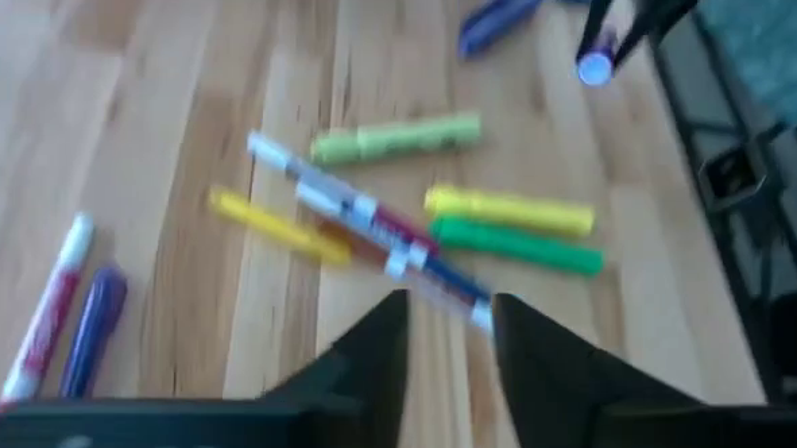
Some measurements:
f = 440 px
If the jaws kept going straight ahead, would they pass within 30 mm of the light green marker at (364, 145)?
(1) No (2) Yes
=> 1
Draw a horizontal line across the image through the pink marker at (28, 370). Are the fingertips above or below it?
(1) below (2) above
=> 2
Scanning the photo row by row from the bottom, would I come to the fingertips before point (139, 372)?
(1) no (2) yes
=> 1
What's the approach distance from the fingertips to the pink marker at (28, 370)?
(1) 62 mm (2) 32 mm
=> 1
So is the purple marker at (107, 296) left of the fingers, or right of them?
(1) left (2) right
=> 1
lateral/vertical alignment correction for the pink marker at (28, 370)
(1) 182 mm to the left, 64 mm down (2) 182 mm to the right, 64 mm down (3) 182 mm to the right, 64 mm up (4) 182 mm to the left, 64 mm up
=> 1
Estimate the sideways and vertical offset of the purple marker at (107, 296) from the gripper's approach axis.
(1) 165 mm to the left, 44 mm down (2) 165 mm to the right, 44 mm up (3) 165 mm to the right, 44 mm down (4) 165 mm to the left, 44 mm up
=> 1
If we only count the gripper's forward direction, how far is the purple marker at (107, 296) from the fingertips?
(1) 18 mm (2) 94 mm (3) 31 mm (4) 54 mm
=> 2
